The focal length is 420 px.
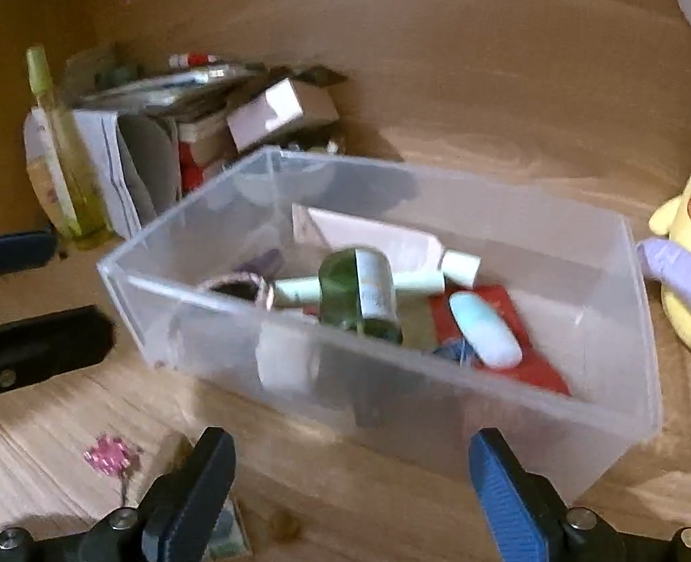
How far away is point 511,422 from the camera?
12.8 cm

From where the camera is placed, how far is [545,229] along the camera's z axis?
0.240m

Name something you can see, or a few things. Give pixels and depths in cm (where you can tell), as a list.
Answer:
- pink hair clip (110, 455): 18.1 cm
- yellow-green spray bottle (58, 148): 30.6 cm
- clear plastic bin (620, 417)
- green bottle (360, 293): 20.4 cm
- light blue tube (485, 330): 20.4 cm

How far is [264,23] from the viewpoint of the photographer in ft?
1.138

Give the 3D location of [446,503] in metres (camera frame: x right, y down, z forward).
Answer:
(0.045, 0.097, 0.161)

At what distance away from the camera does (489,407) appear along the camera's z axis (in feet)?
0.420

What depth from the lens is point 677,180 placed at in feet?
0.849

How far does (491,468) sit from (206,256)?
0.716ft

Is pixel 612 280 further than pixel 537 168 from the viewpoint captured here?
No

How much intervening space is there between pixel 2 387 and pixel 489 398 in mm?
145

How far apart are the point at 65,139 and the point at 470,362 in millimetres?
384

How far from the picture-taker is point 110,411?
0.210 m

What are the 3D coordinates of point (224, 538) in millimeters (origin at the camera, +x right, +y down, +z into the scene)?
(-50, 103, 141)

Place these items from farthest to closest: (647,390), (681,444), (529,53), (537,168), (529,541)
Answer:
1. (537,168)
2. (529,53)
3. (681,444)
4. (647,390)
5. (529,541)

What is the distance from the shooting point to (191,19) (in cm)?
36.9

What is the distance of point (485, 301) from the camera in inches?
9.94

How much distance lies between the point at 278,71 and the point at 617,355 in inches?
12.98
